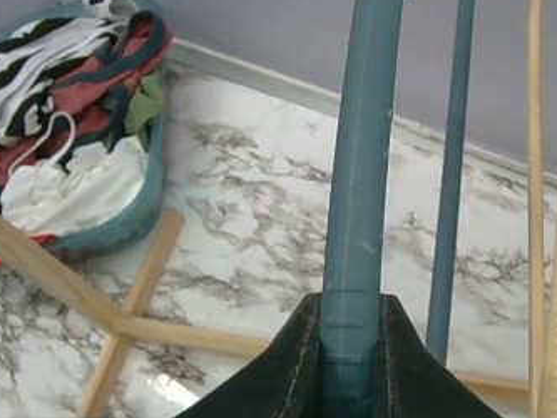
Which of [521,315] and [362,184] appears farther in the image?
[521,315]

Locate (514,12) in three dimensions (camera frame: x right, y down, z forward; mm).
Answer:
(193, -162, 520)

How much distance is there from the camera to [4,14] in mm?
1008

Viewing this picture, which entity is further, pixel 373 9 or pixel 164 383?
pixel 164 383

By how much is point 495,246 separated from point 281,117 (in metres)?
0.303

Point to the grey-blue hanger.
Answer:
(363, 119)

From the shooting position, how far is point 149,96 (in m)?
0.731

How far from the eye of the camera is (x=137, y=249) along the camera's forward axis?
0.745 m

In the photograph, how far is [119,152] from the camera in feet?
2.363

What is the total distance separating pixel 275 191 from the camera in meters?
0.736

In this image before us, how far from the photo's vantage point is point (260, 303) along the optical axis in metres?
0.668

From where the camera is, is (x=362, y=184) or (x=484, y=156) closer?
(x=362, y=184)

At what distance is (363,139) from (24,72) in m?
0.705

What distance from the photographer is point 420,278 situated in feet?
2.071

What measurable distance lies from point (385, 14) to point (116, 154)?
2.021 feet

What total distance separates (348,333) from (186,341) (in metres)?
0.534

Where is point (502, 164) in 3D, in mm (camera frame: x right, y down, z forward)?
(237, -47, 671)

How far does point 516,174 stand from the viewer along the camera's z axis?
66.1cm
